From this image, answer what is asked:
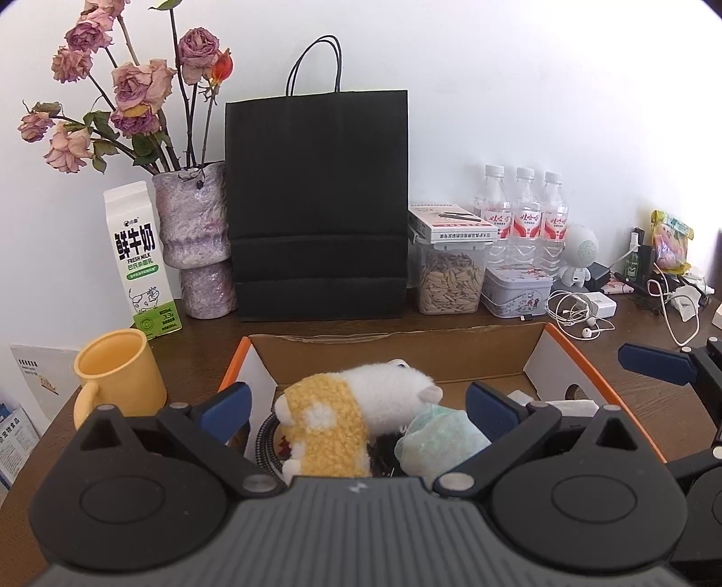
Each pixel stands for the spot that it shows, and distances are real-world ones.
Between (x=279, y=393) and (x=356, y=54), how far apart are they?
1.672 feet

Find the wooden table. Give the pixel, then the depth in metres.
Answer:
(203, 334), 0.466 metres

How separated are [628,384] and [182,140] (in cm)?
74.5

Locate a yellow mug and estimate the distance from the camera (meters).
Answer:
(119, 373), 0.261 meters

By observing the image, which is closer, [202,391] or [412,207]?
[202,391]

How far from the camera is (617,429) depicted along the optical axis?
0.227 feet

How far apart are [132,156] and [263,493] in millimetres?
504

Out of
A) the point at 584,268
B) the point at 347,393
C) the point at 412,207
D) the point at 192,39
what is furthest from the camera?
the point at 584,268

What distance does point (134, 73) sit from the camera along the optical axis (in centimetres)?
25.0

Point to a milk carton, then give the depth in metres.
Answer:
(140, 253), 0.400 metres

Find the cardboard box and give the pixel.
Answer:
(406, 357)

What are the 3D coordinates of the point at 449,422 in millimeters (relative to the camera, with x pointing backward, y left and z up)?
(-185, -53, -71)

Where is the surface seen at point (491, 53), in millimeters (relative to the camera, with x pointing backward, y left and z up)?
(-432, -228, 430)

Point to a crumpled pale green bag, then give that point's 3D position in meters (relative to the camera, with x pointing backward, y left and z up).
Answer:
(440, 440), at (-0.179, -0.047, -0.080)

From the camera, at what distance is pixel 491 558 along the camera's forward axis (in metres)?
0.038

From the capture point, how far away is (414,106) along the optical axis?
1.566ft

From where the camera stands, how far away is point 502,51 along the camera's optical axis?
1.404ft

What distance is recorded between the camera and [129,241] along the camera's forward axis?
1.262 ft

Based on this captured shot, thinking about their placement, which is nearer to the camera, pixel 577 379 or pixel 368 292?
pixel 577 379

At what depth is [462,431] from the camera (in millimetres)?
177

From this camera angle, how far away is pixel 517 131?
492mm

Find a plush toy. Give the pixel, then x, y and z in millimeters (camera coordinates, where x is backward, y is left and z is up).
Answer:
(361, 407), at (-222, -1, -72)

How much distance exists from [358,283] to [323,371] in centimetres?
17.2
